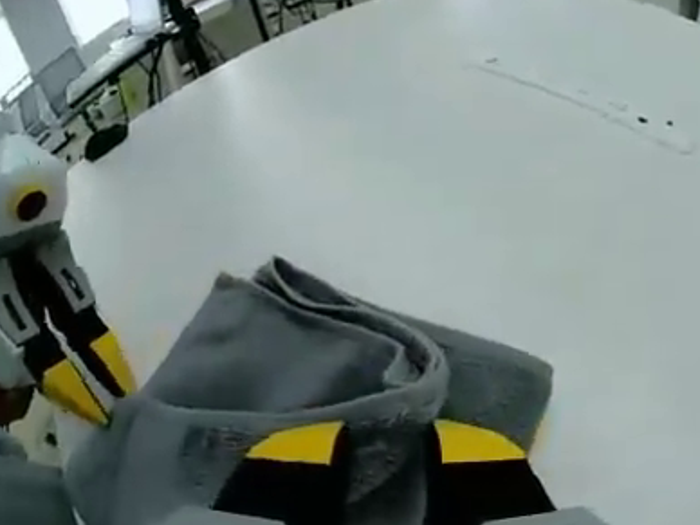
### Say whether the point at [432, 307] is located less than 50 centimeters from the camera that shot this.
Yes.

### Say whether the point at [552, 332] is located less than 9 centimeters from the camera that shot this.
No.

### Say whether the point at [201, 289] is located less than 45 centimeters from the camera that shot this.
Yes.

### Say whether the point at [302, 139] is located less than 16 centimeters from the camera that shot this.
No.

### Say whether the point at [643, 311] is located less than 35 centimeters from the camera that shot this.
Yes.

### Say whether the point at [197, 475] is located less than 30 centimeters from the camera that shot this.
Yes.

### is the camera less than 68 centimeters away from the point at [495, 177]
Yes.

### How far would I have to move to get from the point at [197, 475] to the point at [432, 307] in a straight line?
16.0 centimeters.

